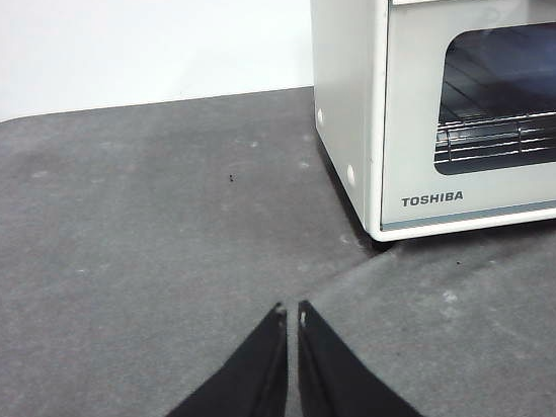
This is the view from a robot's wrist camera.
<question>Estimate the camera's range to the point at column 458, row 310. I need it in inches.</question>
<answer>11.3 in</answer>
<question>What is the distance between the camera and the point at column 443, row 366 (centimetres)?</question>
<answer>25.3 cm</answer>
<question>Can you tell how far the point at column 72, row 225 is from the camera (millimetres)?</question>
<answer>413 mm</answer>
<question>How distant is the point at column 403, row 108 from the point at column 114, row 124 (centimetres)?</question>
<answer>46.2 cm</answer>
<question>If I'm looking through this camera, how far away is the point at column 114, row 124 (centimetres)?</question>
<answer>62.1 cm</answer>
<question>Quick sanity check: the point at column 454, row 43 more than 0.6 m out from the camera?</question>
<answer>no</answer>
